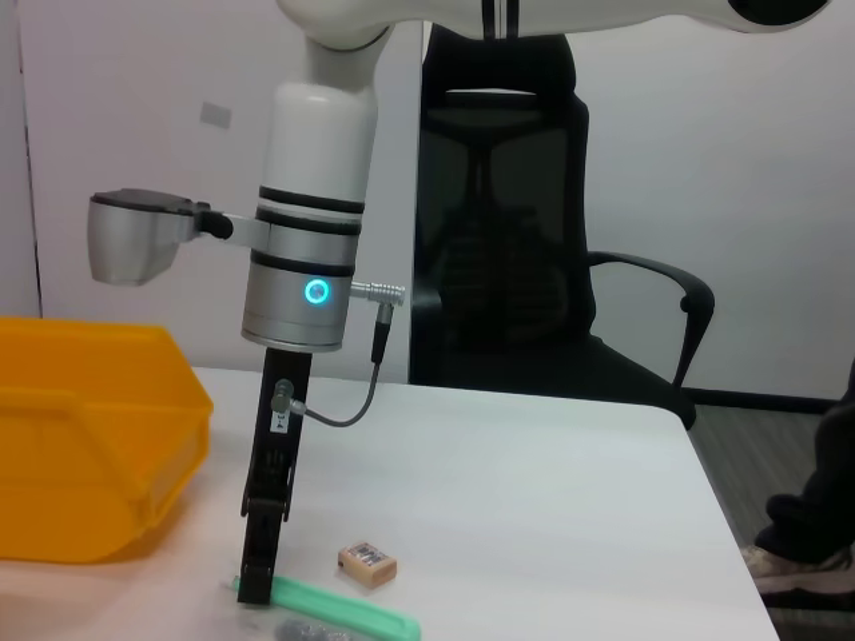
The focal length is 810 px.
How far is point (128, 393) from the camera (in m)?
0.594
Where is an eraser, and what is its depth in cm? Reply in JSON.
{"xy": [368, 562], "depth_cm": 49.7}
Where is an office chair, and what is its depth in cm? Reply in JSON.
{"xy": [535, 239], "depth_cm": 187.6}
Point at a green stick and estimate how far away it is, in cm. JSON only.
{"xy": [342, 612], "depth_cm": 46.0}
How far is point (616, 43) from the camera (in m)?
2.447
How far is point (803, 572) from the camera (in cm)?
165.7
